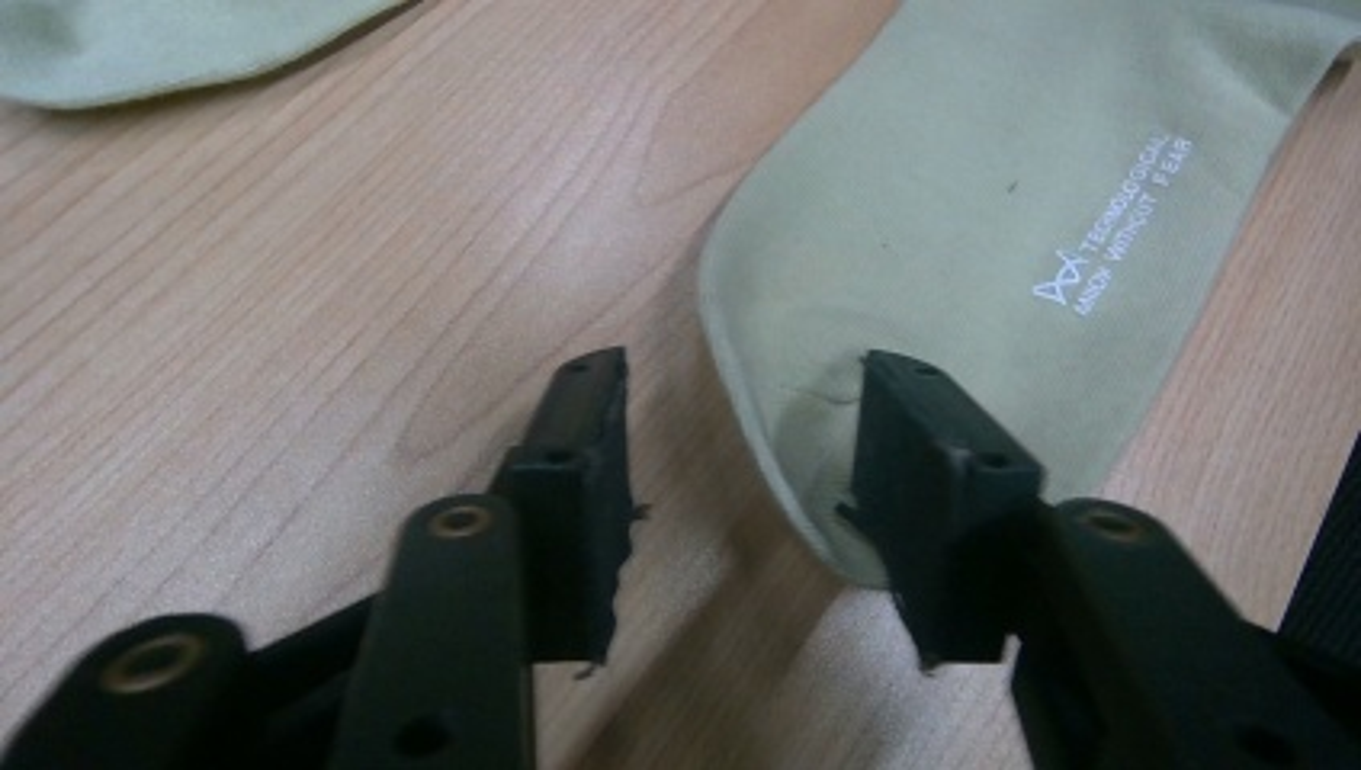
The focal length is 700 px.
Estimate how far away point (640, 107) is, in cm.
13.3
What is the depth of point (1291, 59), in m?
0.143
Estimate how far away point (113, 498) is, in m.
0.103
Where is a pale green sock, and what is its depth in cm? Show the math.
Pixel: (980, 222)
Edges: (803, 117), (1182, 334)
Span in the image = √((1182 − 803)² + (334 − 117)²) = 437 px
Actual span ≈ 8.0 cm
Distance from the camera = focal length × actual span / span in the image = 700 × 8.0 / 437 = 12.8 cm
